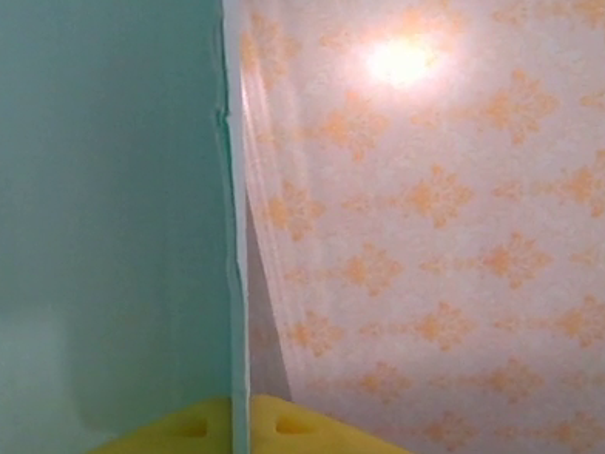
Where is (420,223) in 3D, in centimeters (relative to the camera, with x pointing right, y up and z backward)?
(10.0, 0.4, -53.1)

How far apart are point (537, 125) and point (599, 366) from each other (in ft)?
0.848

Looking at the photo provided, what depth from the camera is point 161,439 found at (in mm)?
76

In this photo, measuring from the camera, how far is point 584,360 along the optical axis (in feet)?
1.948

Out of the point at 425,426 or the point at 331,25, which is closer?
the point at 331,25

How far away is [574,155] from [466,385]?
0.848 feet

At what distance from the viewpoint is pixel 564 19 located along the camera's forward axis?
17.03 inches

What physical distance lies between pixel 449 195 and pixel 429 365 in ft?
0.629

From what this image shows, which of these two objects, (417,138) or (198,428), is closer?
(198,428)

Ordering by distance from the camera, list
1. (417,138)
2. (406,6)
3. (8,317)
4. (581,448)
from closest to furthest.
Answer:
(8,317)
(406,6)
(417,138)
(581,448)

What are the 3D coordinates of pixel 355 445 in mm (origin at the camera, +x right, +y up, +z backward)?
(6, -27, -76)

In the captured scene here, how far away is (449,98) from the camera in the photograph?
46.9 centimetres

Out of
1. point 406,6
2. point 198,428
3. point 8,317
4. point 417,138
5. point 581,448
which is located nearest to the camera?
point 198,428

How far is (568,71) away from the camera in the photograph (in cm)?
45.2

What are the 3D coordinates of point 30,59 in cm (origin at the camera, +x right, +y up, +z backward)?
(-6.2, 3.8, -13.0)

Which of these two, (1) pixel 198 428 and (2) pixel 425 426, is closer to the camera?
(1) pixel 198 428

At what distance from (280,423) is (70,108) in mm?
87

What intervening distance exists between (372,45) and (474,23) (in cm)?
7.3

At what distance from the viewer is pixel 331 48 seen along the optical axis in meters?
0.454

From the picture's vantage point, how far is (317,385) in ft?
2.118

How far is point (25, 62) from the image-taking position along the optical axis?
13.0 cm

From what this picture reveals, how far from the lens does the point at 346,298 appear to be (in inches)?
22.88

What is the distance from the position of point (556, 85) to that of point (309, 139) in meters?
0.188
